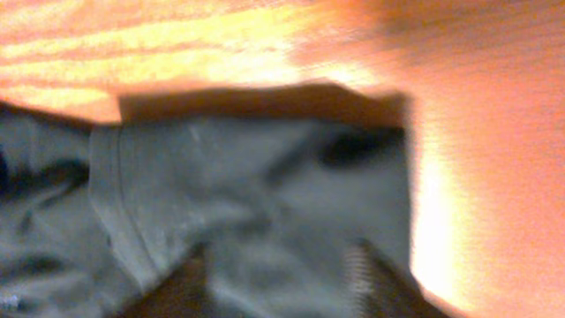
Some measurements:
Still short of the black fabric @ x=271, y=189 after the jaws advance 4 cm straight ahead?
[A] No
[B] Yes
B
